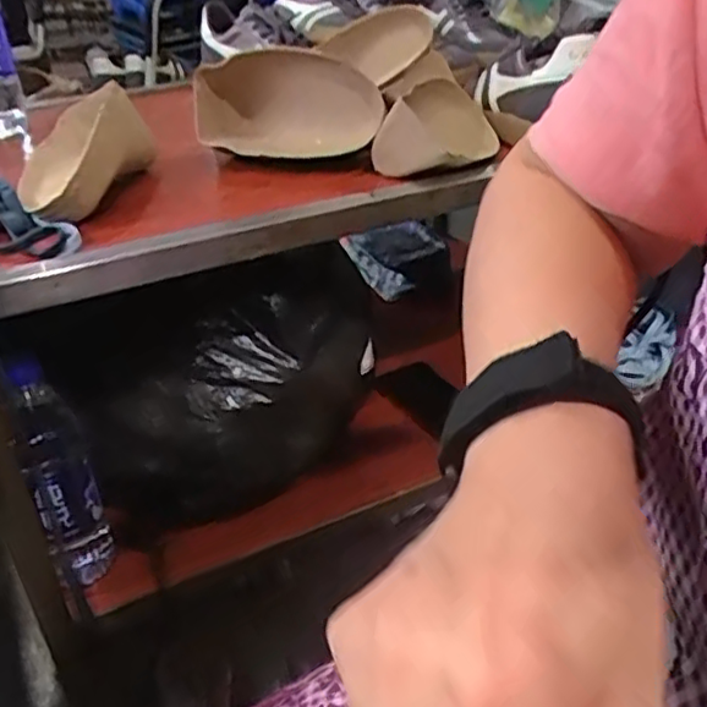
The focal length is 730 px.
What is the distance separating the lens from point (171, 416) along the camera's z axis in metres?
0.732

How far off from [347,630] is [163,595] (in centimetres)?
56.7

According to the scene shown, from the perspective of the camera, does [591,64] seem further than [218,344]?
No

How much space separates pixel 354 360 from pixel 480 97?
0.999 ft

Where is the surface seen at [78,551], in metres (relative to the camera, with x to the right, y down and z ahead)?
(-0.256, 0.184, 0.684)

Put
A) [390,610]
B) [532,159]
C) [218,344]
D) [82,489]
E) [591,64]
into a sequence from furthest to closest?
1. [218,344]
2. [82,489]
3. [532,159]
4. [591,64]
5. [390,610]

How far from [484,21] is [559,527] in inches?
40.41

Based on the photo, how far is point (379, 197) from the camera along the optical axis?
0.624 metres

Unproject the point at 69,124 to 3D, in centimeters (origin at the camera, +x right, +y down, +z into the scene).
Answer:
(-26.9, -21.7, 69.5)

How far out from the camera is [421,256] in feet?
3.641

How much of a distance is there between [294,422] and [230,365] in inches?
3.53

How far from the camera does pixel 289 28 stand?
924 mm

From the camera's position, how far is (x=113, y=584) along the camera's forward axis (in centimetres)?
69.0

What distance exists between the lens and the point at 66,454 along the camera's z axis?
668 millimetres

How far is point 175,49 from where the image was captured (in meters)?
1.858

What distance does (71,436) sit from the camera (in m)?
0.662

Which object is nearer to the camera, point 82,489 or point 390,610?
point 390,610

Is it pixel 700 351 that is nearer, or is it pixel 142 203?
pixel 700 351

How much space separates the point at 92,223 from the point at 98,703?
75.9cm

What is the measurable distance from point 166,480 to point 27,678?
0.650 meters

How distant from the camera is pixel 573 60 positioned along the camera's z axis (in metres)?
0.628

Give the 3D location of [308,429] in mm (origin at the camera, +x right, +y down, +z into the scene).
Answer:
(-46, 80, 763)

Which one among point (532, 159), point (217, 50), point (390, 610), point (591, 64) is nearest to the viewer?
point (390, 610)
